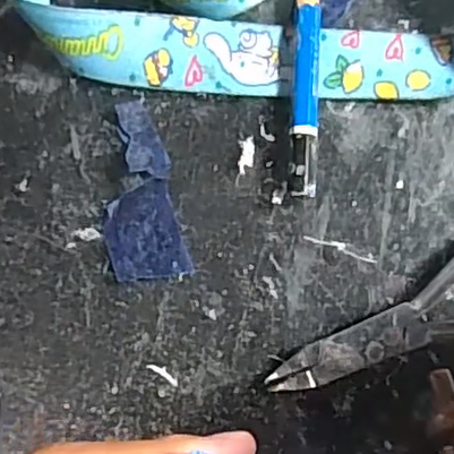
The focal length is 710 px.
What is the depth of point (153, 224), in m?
0.199
